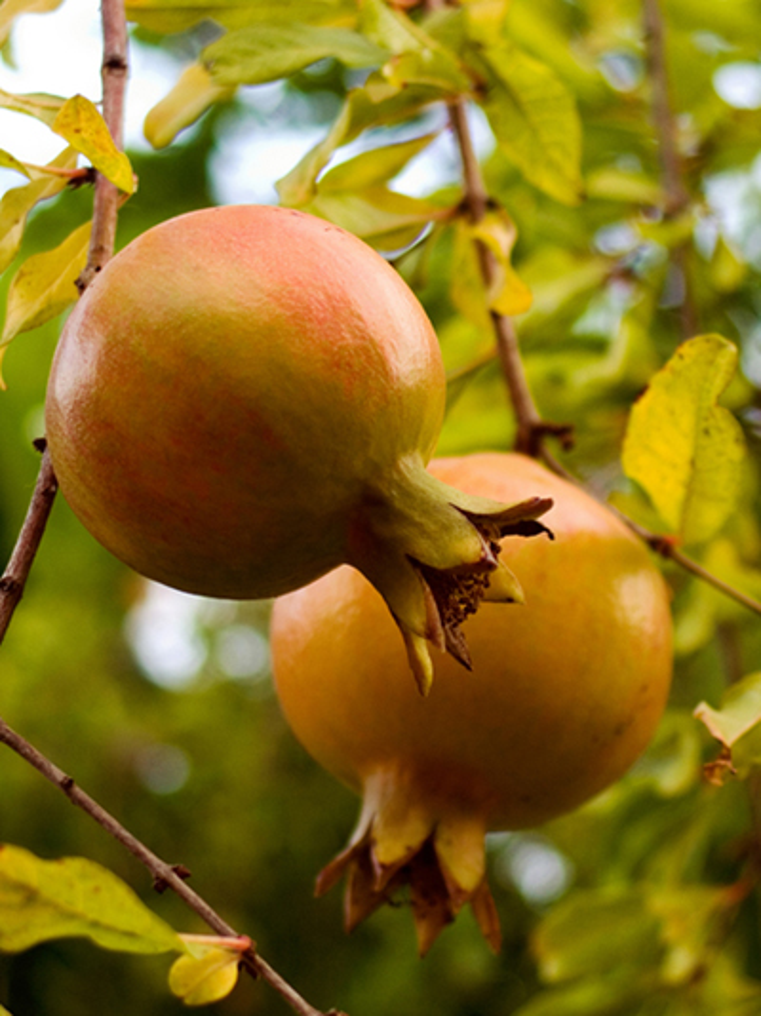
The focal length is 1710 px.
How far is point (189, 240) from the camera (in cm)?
33.9
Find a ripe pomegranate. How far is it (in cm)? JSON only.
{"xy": [271, 423], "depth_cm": 33.0}
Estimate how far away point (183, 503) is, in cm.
33.3
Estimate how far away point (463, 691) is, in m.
0.389
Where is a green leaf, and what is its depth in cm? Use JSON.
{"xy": [687, 440], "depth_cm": 43.9}
